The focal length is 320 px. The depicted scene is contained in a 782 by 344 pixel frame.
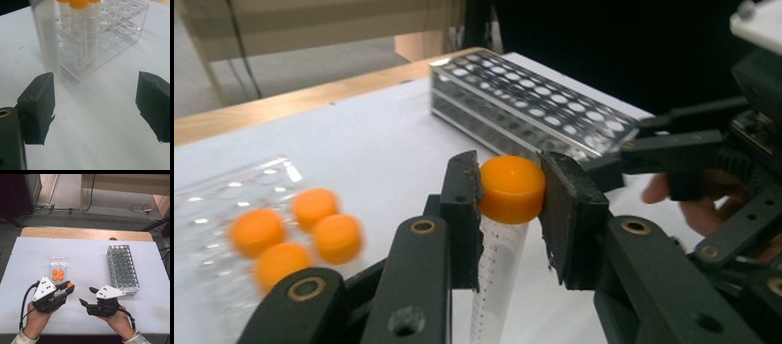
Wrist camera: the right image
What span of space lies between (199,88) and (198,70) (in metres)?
0.24

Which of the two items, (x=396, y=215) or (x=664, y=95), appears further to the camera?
(x=664, y=95)

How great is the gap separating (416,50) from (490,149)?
1881 millimetres

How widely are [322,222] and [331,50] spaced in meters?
2.45

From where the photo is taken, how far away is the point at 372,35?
1560 millimetres

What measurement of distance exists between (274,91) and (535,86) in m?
1.83

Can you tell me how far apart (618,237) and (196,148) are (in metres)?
0.44

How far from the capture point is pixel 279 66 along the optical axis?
1954 mm

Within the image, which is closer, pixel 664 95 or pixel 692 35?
pixel 692 35

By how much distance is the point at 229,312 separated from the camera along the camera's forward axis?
219 mm

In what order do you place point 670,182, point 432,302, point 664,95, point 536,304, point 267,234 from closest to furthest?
point 432,302 → point 267,234 → point 670,182 → point 536,304 → point 664,95

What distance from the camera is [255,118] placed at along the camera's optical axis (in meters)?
0.42

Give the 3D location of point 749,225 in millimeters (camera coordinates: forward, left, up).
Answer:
(132, -114, -22)

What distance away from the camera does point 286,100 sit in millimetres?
471

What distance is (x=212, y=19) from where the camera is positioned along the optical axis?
45.46 inches

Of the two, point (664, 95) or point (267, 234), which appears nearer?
point (267, 234)

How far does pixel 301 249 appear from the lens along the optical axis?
12.8 cm

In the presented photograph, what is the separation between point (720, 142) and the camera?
0.533 feet

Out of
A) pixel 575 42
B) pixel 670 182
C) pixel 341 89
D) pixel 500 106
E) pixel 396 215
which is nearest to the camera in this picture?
pixel 670 182

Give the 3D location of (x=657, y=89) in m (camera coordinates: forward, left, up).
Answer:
(1.025, -0.585, 0.268)

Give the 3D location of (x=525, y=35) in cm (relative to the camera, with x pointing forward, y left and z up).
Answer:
(139.9, -20.9, 60.2)

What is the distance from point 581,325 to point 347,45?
8.316 ft

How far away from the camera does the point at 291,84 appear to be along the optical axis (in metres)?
1.81
